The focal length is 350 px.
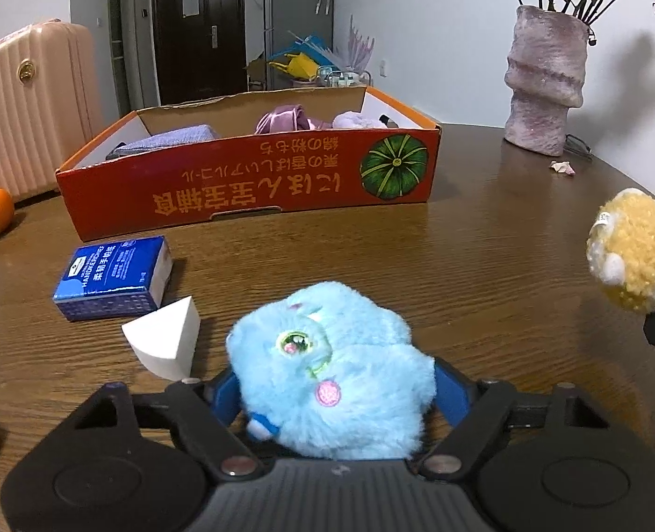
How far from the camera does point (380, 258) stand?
0.239 metres

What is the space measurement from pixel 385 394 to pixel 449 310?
0.101 meters

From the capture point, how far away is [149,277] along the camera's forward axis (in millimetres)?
188

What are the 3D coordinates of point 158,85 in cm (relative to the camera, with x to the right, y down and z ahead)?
(-223.3, -237.5, 375.1)

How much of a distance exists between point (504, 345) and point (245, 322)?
0.141 m

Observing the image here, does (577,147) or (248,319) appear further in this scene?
(577,147)

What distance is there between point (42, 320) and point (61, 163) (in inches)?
10.37

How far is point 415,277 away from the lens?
0.224 metres

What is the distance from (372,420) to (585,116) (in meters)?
0.769

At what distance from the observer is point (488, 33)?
2.595 ft

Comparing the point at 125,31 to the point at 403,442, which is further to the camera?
the point at 125,31

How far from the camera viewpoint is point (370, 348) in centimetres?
12.9

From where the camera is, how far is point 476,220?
284 millimetres

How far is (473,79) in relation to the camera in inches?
36.53

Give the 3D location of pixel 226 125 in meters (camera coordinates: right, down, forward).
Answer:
(-0.140, -0.193, 0.438)

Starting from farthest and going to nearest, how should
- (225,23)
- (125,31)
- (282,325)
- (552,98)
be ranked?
(225,23) > (125,31) > (552,98) > (282,325)

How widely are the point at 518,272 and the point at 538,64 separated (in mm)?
383

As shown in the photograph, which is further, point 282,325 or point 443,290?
point 443,290

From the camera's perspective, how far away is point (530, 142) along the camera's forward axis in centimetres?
46.5

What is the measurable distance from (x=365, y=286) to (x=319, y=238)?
0.202 ft

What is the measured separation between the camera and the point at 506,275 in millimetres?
226

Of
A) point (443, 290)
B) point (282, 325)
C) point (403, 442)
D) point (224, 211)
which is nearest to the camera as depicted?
point (403, 442)

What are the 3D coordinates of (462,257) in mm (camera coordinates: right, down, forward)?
(98, -7, 242)
